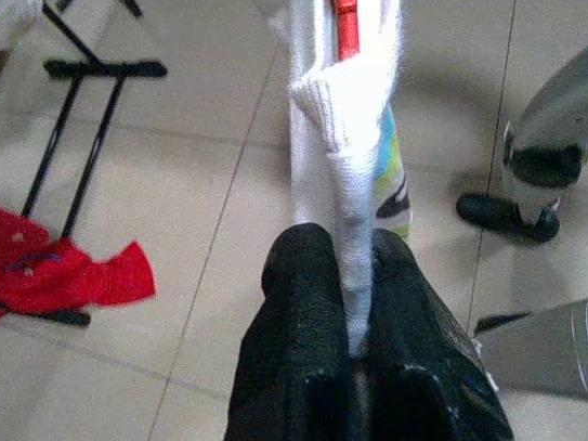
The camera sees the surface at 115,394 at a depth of 0.881 meters.
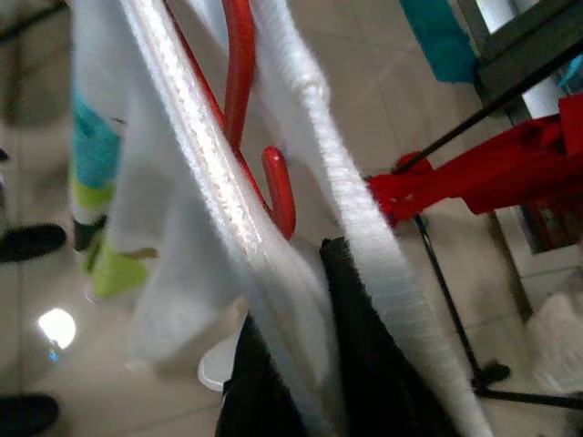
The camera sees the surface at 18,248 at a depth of 0.662 meters.
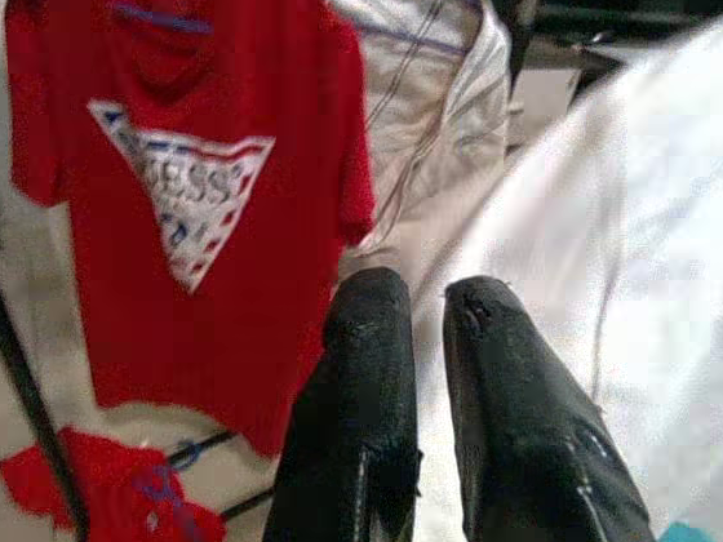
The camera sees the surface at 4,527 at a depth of 0.784 meters.
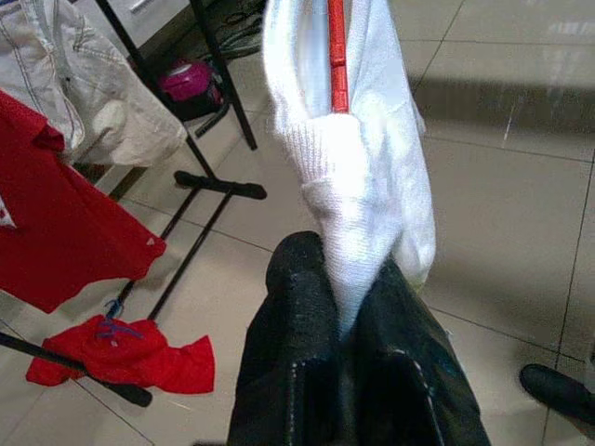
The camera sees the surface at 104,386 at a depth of 0.899 meters.
